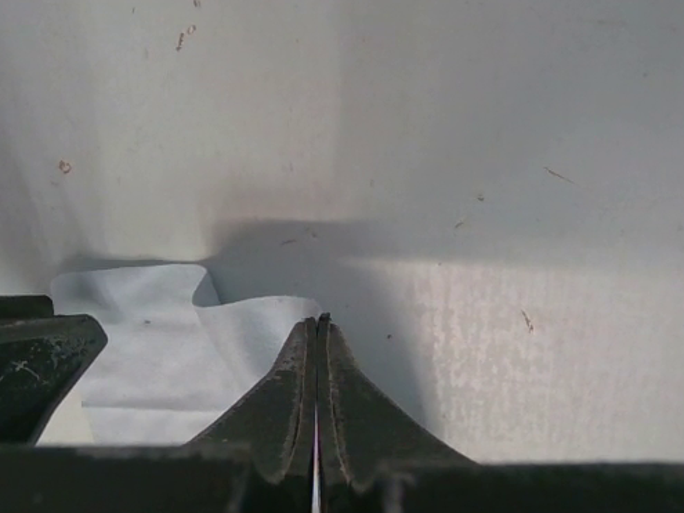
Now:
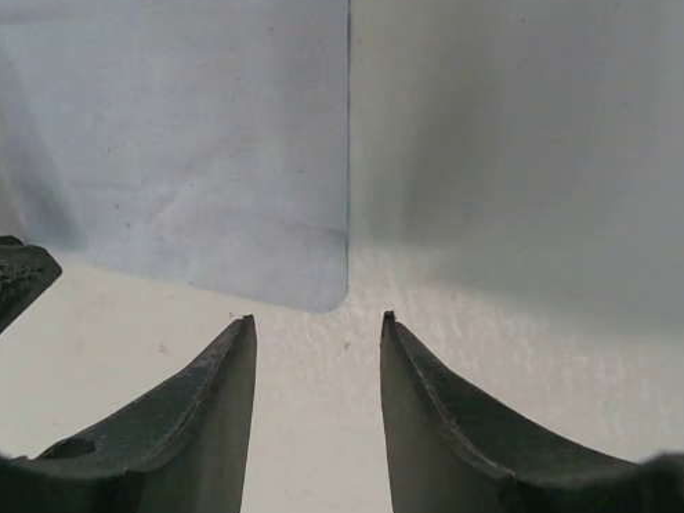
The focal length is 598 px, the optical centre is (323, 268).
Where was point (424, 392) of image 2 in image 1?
on the gripper
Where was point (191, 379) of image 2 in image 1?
on the gripper
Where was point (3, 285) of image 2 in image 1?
moved
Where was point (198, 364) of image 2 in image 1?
on the gripper
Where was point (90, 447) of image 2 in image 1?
on the gripper
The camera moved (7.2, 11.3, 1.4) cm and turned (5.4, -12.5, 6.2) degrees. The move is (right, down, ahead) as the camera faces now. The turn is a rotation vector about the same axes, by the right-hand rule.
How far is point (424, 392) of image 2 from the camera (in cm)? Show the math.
Match in image 1: it moves with the camera, so can't triangulate
Depth ~ 9.8 cm
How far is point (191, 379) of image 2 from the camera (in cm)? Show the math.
Match in image 1: it moves with the camera, so can't triangulate
Depth ~ 10.4 cm
